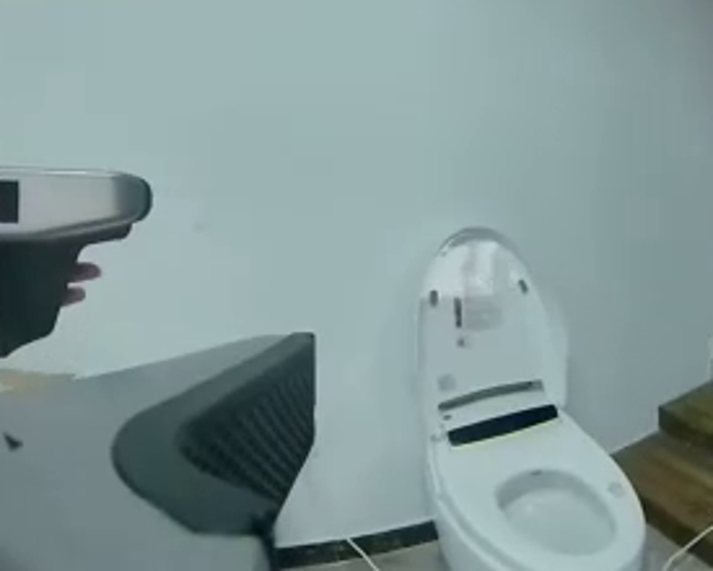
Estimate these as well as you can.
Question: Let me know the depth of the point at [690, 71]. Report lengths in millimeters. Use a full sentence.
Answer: The estimated depth of the point at [690, 71] from the camera is 1053 mm.

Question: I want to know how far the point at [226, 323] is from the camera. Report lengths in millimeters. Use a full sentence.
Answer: The distance between the lens and the point at [226, 323] is 1089 mm.

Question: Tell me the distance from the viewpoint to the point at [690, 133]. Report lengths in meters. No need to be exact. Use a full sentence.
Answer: The point at [690, 133] sits 1.10 m from the camera.

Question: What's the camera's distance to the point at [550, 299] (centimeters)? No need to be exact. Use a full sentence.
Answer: Seen from the camera, the point at [550, 299] lies at a depth of 103 cm.

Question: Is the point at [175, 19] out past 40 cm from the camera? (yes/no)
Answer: Yes.

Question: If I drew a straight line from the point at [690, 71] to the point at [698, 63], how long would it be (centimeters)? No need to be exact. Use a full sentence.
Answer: From the point at [690, 71] to the point at [698, 63] it is 9 cm.

